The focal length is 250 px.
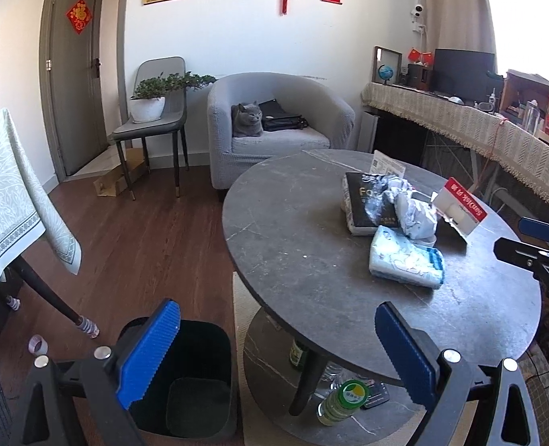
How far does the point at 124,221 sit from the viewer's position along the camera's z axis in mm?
1127

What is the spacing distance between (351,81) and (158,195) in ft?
4.985

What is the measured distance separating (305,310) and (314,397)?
0.395 m

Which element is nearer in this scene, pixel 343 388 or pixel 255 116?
pixel 343 388

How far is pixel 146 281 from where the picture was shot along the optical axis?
2.696ft

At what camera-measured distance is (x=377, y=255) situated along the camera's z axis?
0.199 meters

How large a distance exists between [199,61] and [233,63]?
225 mm

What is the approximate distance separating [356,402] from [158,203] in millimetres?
1319

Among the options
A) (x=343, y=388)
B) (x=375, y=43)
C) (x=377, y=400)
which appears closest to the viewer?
(x=343, y=388)

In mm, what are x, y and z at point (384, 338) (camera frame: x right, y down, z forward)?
(48, 50, 91)

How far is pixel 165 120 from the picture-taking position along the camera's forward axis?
1.176 m

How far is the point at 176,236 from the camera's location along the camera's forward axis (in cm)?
105.0

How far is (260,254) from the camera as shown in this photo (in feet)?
0.728

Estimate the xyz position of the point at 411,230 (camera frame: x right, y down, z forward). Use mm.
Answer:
(142, 7, 228)

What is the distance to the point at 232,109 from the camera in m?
1.062

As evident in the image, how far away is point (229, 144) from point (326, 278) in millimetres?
991

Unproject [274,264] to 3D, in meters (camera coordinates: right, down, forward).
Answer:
(0.000, 0.036, 0.213)

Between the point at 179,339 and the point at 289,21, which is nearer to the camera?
the point at 179,339

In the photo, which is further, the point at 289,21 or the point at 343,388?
the point at 289,21

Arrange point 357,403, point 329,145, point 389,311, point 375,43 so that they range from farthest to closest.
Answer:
point 375,43 > point 329,145 > point 357,403 > point 389,311

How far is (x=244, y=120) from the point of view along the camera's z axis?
1021mm

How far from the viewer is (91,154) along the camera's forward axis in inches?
78.00

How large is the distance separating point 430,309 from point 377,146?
159.3 centimetres
